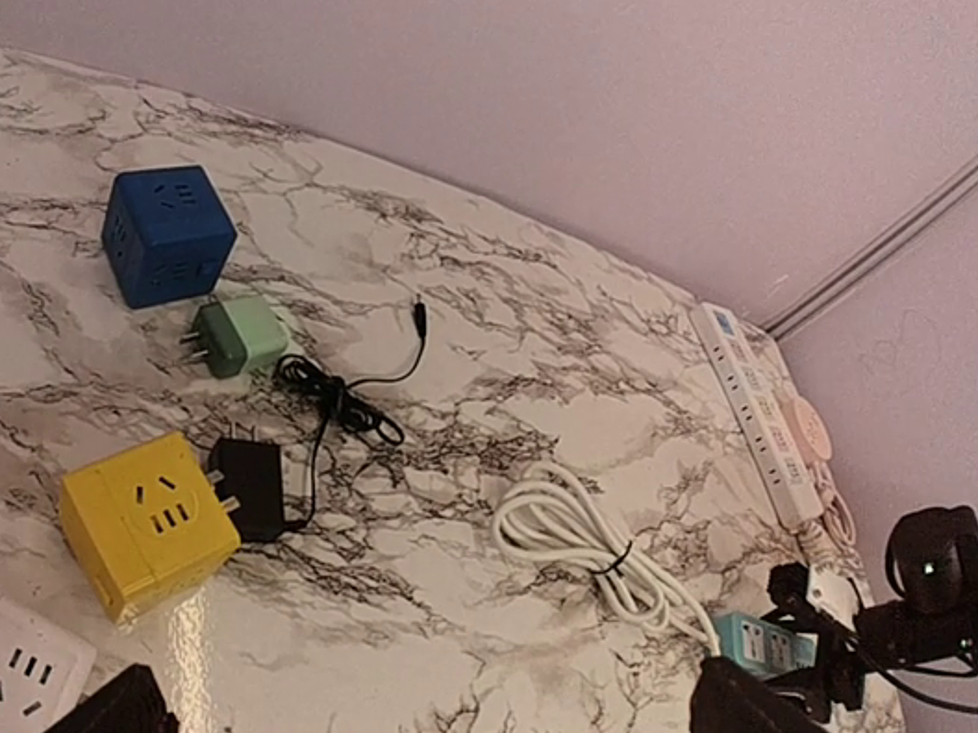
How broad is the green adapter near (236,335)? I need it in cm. It's about 5.2 centimetres across.
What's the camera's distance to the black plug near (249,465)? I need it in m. The depth is 0.310 metres.
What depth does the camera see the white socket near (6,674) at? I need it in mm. 174 millimetres or so.
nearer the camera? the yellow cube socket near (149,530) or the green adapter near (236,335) Should be the yellow cube socket.
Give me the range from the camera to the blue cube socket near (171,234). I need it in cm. About 31.8 centimetres.
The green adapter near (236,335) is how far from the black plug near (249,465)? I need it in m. It's about 0.080 metres.
